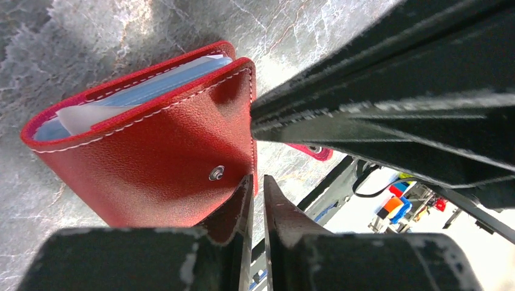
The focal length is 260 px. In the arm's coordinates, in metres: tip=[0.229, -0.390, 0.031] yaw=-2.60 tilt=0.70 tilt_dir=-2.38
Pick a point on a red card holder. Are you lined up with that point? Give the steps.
Red card holder: at (136, 165)
Where the gripper would land if lowered straight down: (235, 158)
Gap right in the image ~ -0.055 m
Gap up in the image ~ 0.053 m, ignoring height (the point only appears below the landing spot because of the viewpoint)
Image right, in the arm's axes = (cos(yaw), sin(yaw)) = (cos(-2.60), sin(-2.60)) = (-0.857, -0.516)
Image up, in the arm's axes = (-sin(yaw), cos(yaw)) = (0.516, -0.857)
Move = gap right * image right + gap up * image up = -0.055 * (-0.857, -0.516) + 0.053 * (0.516, -0.857) = (0.074, -0.017) m
New position = tip + move = (0.229, -0.390) + (0.074, -0.017) = (0.303, -0.407) m
Distance to move = sqrt(0.074**2 + (-0.017)**2) = 0.076 m
Lined up (within 0.02 m)? 0.076 >= 0.02, so no
